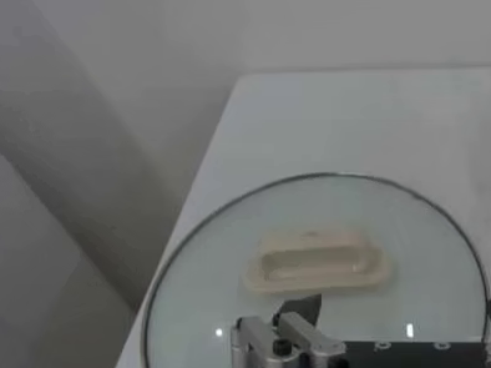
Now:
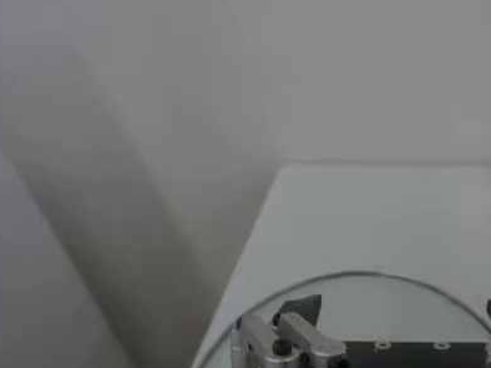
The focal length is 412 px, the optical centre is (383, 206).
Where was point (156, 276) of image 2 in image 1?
[124, 202]
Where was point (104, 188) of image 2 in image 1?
[50, 111]
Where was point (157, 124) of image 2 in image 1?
[96, 33]
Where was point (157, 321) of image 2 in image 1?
[133, 247]
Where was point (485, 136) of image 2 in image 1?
[450, 34]
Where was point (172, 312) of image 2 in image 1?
[147, 238]
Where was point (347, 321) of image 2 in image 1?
[308, 220]
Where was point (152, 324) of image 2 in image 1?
[129, 252]
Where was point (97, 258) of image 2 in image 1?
[59, 187]
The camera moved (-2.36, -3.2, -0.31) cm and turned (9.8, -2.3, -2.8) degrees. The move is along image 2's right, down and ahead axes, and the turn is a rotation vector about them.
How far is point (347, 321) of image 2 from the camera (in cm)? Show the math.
Same point in image 1: (308, 220)
Lens distortion: small
With the camera's turn undone = (308, 220) rotated by (-9.8, 2.3, 2.8) degrees = (321, 288)
Parallax in y = 288 - 321 = -33 px
Pixels from centre = 288 - 206 = 82 px
Depth = (focal length * move down - pixels from centre * move ahead) / parallax = (412 * (-3.2) - 82 * (-0.31)) / (-33) = (-1318.4 - (-25.42)) / (-33) = -1292.98 / (-33) = 39.2 cm
